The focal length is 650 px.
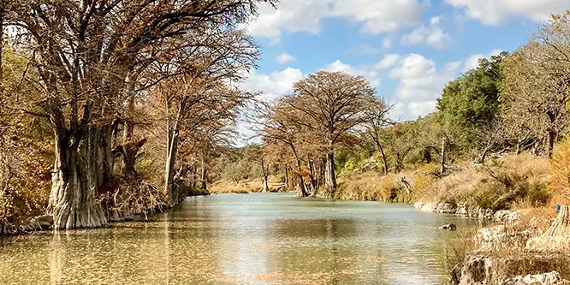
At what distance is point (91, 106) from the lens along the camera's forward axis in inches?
904

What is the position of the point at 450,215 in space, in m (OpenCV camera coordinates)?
(7.43, 3.26, 30.49)

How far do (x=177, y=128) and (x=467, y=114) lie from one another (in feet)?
93.6

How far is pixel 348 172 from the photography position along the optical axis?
224 feet

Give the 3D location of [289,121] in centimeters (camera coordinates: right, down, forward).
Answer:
(39, -208, 6508)

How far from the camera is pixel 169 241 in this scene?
19091 millimetres

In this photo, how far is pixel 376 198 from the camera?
4816 centimetres

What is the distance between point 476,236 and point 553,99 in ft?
61.6

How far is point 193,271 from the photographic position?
42.7ft

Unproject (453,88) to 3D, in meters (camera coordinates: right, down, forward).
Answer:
(15.29, -5.00, 61.03)

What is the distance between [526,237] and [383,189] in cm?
3360

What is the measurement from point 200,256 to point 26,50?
37.9 ft

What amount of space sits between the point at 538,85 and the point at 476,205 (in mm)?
6787

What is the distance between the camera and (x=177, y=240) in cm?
1929

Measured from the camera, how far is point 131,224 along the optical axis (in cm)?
2561

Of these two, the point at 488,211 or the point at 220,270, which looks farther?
the point at 488,211

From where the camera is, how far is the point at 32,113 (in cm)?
2036

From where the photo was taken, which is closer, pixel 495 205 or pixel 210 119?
pixel 495 205

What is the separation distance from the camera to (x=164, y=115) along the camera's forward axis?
3642 cm

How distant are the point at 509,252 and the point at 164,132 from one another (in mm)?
31179

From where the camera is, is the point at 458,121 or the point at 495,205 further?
the point at 458,121

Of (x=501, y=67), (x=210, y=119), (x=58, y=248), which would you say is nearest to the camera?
(x=58, y=248)

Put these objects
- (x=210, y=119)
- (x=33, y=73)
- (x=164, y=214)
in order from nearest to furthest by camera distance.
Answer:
(x=33, y=73) < (x=164, y=214) < (x=210, y=119)
